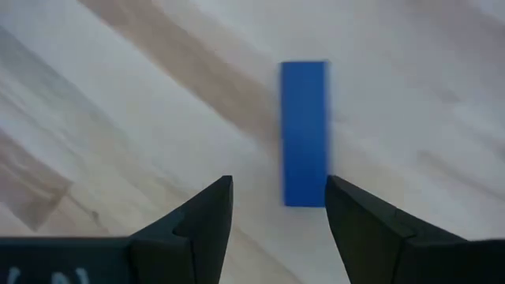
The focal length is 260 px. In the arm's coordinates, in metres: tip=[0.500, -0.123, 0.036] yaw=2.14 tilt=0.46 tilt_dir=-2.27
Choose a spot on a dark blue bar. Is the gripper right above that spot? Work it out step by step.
Dark blue bar: at (304, 132)
Where the gripper would land: (282, 183)
Gap right in the image: about 0.012 m
Gap up in the image: about 0.026 m
Image right, in the arm's axes = (cos(yaw), sin(yaw)) = (cos(2.14), sin(2.14)) = (-0.539, 0.842)
Image up, in the arm's axes = (-sin(yaw), cos(yaw)) = (-0.842, -0.539)
Move = gap right * image right + gap up * image up = 0.012 * (-0.539, 0.842) + 0.026 * (-0.842, -0.539) = (-0.028, -0.004) m
Target = tip + move = (0.500, -0.123) + (-0.028, -0.004) = (0.472, -0.127) m
Distance to move = sqrt((-0.028)^2 + (-0.004)^2) = 0.028 m
Lined up (within 0.02 m)? 0.028 >= 0.02, so no
